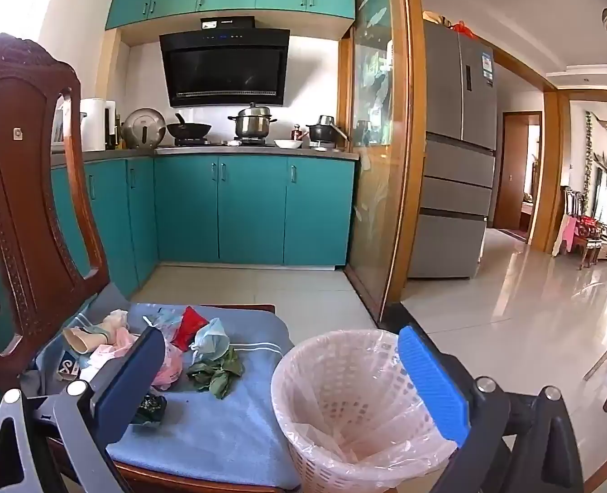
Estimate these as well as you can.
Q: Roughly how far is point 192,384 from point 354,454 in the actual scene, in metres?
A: Roughly 0.290 m.
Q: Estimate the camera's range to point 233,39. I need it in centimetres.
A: Roughly 144.9 cm.
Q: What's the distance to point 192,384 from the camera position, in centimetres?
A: Roughly 35.5 cm.
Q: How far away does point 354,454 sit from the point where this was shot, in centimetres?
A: Roughly 36.3 cm.
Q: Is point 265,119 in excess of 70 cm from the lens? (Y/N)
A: Y.
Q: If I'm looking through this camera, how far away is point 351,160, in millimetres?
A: Roughly 1680 mm.
